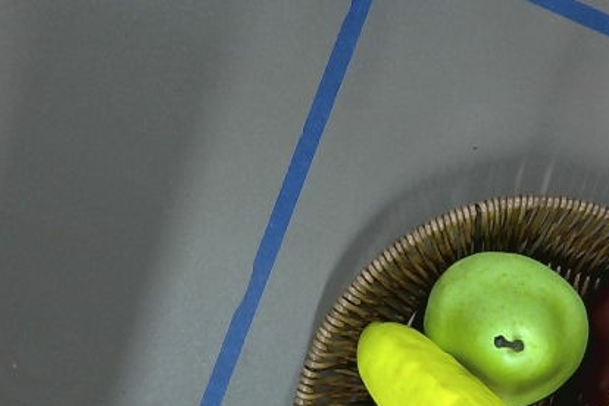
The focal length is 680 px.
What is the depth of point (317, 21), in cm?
34.7
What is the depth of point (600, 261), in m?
0.331
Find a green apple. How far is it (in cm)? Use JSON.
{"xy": [500, 312], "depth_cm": 29.3}
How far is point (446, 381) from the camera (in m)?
0.263
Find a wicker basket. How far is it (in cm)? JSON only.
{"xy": [583, 239], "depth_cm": 32.5}
